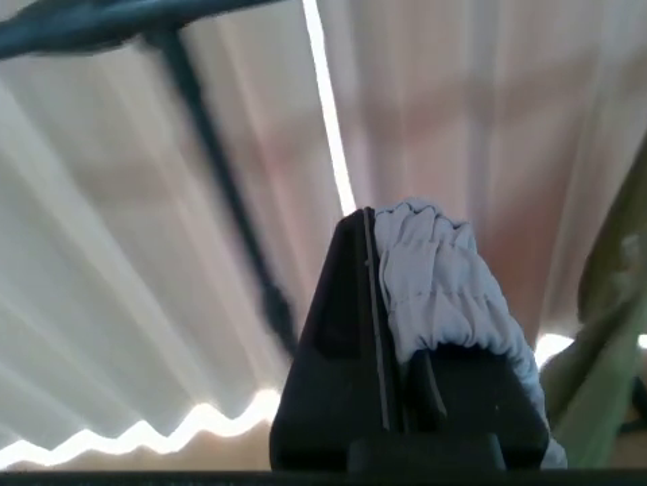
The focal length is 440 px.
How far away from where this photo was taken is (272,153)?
2.228 feet

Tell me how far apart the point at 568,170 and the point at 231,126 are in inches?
22.34

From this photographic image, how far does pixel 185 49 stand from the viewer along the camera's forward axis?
0.869ft

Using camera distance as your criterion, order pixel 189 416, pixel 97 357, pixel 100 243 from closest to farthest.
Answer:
pixel 100 243
pixel 97 357
pixel 189 416

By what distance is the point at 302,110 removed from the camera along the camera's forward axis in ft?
2.01

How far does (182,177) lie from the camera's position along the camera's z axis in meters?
0.66

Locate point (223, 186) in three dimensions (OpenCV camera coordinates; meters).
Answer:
(-0.076, -0.042, 0.337)

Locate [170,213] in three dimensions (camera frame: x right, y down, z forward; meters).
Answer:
(-0.253, -0.049, 0.745)

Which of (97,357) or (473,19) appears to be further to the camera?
(97,357)

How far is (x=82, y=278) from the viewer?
83.3cm

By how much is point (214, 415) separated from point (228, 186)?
104.1 centimetres

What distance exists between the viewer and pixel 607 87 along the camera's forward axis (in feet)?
2.10

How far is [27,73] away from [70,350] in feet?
1.95

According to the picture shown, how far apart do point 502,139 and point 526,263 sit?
335 mm

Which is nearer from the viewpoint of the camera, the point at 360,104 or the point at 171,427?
the point at 360,104

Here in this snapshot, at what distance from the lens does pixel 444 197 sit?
29.56 inches

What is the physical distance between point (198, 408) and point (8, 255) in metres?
0.65

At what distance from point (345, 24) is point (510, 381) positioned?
0.54 m

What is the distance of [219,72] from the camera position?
1.928ft

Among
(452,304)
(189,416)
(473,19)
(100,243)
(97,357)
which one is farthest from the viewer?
(189,416)

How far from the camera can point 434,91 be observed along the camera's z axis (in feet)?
2.02

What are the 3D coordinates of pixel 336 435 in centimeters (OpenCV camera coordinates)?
(0.2, 3.1, 7.1)
